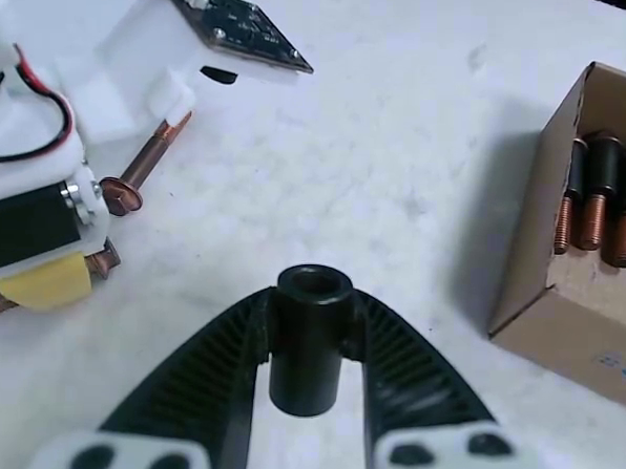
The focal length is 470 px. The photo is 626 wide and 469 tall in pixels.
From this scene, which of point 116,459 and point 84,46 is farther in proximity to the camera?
point 84,46

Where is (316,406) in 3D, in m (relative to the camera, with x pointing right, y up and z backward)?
(0.001, -0.048, -0.132)

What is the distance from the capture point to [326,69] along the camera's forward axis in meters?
0.306

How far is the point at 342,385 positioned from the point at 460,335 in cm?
5.8

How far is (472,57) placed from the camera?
0.327 meters

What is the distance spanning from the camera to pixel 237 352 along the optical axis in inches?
4.12

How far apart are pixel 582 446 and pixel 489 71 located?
0.236m

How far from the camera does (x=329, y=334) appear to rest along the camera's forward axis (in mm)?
121

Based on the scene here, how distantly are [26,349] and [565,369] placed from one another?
0.221 m

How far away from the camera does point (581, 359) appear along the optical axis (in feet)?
0.607

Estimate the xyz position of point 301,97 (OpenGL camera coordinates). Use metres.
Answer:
(-0.007, 0.084, -0.289)

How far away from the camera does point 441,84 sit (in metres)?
0.307

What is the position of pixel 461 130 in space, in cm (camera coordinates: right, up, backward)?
(9.0, 6.3, -28.4)

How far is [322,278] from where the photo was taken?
131mm

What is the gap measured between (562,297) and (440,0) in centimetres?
28.4

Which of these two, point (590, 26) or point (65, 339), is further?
point (590, 26)

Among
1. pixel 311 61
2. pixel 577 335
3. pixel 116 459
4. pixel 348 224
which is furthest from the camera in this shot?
pixel 311 61

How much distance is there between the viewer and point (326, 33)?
0.328 meters

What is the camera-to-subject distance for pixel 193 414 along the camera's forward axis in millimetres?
85

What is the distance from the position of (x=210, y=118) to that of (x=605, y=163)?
216 millimetres

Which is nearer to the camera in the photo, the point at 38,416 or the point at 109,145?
the point at 38,416

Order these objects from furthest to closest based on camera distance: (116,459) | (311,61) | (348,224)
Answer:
(311,61) → (348,224) → (116,459)
